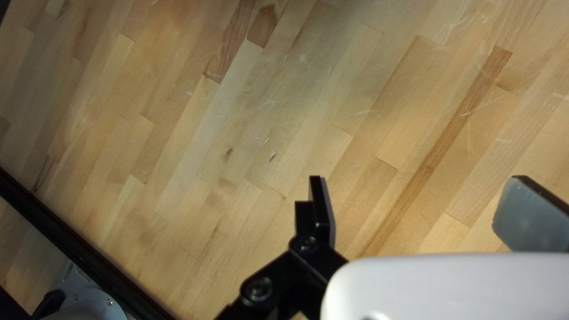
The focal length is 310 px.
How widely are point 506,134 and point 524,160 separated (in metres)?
0.028

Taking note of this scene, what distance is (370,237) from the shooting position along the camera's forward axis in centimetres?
32.4

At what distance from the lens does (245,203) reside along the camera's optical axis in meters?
0.365

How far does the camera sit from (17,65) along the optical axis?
472 millimetres

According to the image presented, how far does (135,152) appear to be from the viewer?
410 mm

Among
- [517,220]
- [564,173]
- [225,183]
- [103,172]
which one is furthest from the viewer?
[103,172]

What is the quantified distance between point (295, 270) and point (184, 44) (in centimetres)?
36.8

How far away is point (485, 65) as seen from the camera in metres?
0.295

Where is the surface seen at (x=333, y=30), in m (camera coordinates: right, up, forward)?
(0.056, 0.150, 0.336)

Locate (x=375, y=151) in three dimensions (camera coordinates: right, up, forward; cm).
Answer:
(9.7, 1.6, 32.3)

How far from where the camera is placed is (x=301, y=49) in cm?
34.6

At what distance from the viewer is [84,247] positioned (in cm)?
42.0

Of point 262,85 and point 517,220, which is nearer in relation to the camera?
point 517,220

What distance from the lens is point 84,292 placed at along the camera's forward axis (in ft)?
1.329

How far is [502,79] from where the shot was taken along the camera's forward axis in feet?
0.954

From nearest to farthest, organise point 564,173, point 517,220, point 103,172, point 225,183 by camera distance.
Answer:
point 517,220
point 564,173
point 225,183
point 103,172

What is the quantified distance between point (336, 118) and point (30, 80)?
46.4cm

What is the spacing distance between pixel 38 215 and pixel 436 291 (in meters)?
0.532

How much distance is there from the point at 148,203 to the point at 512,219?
0.387 meters

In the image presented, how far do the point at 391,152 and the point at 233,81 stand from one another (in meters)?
0.199

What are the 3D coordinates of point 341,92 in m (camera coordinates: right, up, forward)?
(0.064, 0.082, 0.333)

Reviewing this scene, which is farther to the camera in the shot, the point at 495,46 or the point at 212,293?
the point at 212,293

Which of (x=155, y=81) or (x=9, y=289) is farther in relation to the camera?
(x=9, y=289)
